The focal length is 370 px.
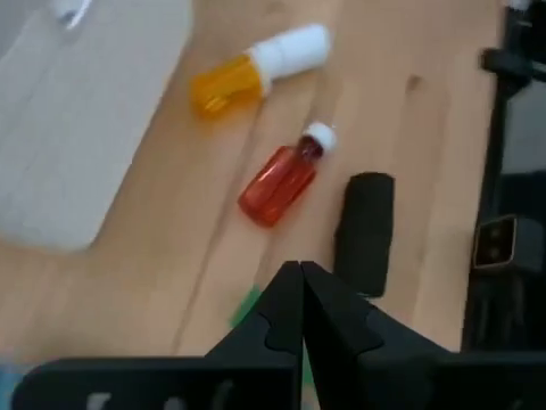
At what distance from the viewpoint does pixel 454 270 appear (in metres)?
0.34

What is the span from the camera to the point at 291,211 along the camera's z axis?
13.22 inches

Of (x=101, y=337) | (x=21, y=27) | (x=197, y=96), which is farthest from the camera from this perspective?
(x=197, y=96)

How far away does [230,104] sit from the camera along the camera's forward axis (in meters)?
0.35

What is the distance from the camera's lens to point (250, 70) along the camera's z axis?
336 millimetres

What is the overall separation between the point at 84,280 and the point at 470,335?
32.7 centimetres

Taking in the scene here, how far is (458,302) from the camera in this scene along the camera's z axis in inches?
12.81

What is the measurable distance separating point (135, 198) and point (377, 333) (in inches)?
11.56

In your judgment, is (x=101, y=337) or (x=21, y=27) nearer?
(x=21, y=27)

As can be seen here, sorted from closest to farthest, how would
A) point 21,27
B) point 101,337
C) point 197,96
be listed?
1. point 21,27
2. point 101,337
3. point 197,96

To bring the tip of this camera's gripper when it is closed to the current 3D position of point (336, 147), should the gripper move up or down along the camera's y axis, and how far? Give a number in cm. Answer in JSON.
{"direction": "up", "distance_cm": 7.7}

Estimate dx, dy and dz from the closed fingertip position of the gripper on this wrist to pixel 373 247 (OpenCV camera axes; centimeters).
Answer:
(7.3, 1.4, 18.5)

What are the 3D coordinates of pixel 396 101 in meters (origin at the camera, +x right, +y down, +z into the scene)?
(0.130, -0.109, 0.393)

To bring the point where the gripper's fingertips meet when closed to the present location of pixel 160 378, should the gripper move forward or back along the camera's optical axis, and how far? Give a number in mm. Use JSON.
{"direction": "back", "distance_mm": 75}

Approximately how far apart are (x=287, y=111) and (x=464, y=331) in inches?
10.18

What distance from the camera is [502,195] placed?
1.244 ft

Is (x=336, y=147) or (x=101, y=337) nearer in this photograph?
(x=101, y=337)

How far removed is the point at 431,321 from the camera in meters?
0.32

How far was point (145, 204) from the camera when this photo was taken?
32.1 cm

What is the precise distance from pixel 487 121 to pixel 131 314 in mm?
401

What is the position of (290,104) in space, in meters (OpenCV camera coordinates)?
(0.018, -0.102, 0.375)

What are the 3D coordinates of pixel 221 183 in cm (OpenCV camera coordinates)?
(-4.7, -1.9, 33.6)

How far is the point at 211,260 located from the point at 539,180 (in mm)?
359

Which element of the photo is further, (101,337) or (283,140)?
(283,140)

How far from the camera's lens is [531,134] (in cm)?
41.7

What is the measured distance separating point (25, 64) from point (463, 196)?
36.3 cm

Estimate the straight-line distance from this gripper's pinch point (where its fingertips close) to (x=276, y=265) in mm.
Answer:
210
